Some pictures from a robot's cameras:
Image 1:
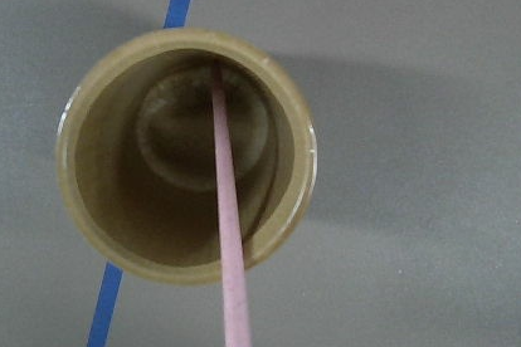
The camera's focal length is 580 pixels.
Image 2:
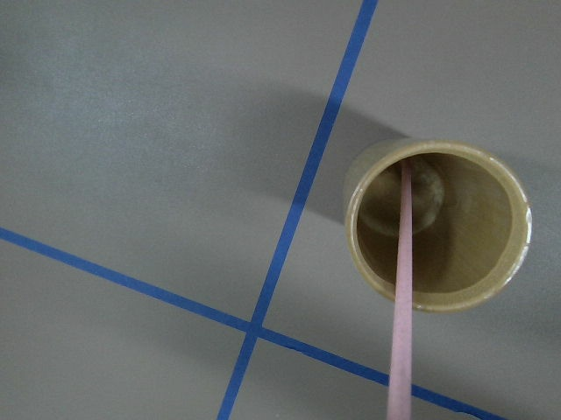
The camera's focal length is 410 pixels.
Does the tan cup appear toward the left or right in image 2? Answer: right
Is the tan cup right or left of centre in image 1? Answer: left
